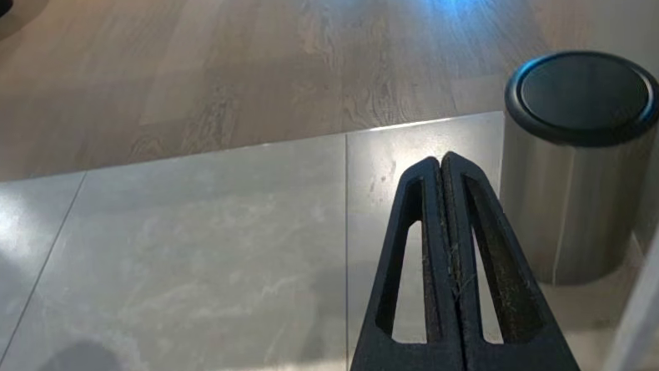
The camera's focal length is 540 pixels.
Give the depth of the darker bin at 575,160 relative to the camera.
About 0.67 meters.

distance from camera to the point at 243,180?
About 1.17 meters.

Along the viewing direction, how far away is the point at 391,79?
About 1.30 meters.

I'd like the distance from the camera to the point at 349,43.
About 1.45 meters.

